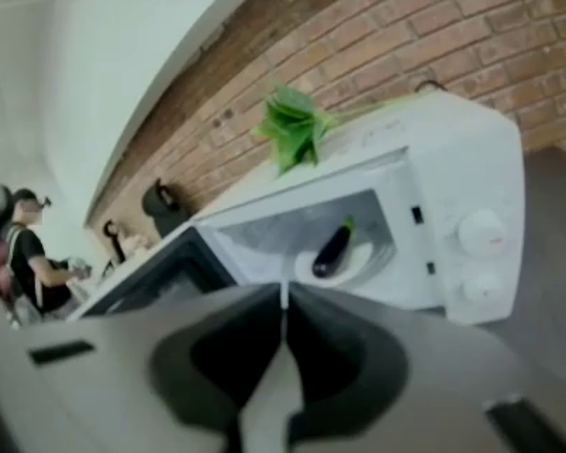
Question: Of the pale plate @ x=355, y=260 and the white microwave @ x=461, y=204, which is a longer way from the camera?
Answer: The pale plate

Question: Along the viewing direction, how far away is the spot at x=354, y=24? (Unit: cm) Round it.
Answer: Roughly 34 centimetres

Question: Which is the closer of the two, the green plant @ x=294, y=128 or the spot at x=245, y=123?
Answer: The green plant @ x=294, y=128

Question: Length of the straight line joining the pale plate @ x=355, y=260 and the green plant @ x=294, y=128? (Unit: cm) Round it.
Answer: Roughly 25 centimetres

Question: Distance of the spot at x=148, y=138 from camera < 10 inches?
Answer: No

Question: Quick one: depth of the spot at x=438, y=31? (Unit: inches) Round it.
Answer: Roughly 11 inches

